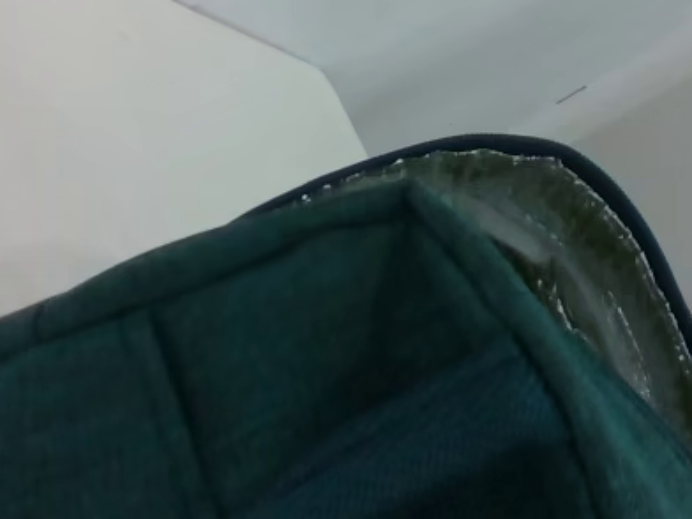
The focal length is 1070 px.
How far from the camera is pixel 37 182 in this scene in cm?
42.9

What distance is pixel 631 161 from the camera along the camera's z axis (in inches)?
56.98

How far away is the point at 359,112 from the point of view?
98.0 cm

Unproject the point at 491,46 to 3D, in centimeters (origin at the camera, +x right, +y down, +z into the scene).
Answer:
(13.0, -19.1, 96.3)

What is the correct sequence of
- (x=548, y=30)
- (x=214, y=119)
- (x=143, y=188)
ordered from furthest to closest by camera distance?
1. (x=548, y=30)
2. (x=214, y=119)
3. (x=143, y=188)

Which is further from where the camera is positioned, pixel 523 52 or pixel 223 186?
pixel 523 52

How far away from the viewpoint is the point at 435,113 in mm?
1079

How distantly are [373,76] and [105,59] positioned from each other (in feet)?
1.34

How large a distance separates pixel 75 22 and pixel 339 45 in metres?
0.32

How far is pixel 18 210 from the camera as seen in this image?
0.41 meters

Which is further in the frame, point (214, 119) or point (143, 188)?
point (214, 119)

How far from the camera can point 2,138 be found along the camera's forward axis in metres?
0.42

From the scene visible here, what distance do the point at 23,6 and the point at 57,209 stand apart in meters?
0.11

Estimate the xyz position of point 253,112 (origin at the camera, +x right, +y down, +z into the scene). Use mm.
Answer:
(-58, -93, 679)

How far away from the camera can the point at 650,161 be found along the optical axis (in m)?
1.44

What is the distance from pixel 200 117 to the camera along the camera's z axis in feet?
1.97

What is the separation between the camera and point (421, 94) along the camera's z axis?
100.8 cm

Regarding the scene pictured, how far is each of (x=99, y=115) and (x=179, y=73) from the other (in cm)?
11.3

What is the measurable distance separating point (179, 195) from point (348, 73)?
37.8 cm

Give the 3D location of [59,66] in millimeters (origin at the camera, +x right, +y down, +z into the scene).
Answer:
(-128, -86, 488)

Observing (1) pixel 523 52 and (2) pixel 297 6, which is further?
(1) pixel 523 52

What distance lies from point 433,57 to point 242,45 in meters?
0.26

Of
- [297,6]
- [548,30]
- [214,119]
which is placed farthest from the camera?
[548,30]
